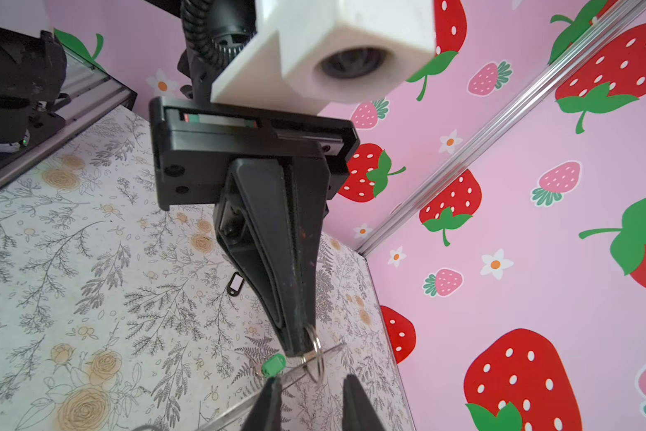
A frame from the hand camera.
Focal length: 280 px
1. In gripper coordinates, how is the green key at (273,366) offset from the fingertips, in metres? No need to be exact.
left 0.05m, down 0.26m, forward 0.23m
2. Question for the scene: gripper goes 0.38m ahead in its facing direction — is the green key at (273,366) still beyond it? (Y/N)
N
